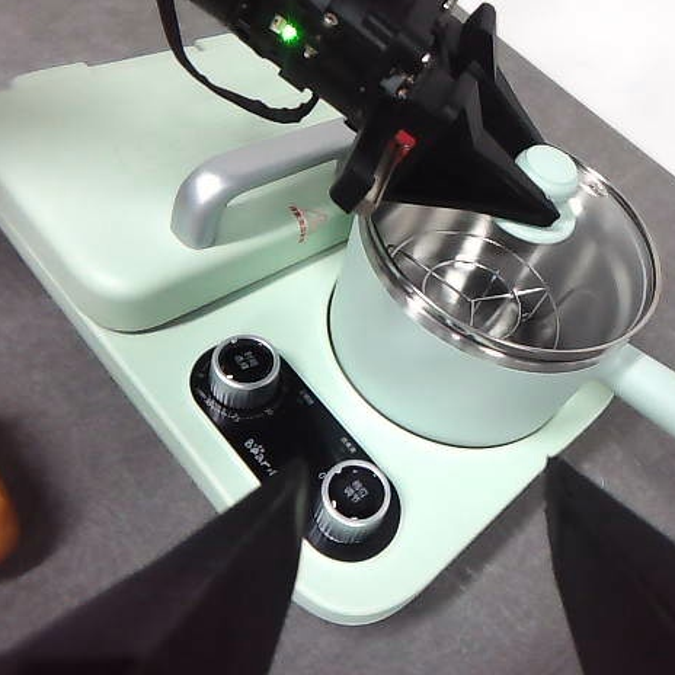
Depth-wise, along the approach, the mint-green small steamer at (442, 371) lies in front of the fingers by 0.170 m.
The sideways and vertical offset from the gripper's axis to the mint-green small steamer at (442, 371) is 0.008 m to the right and 0.058 m down.
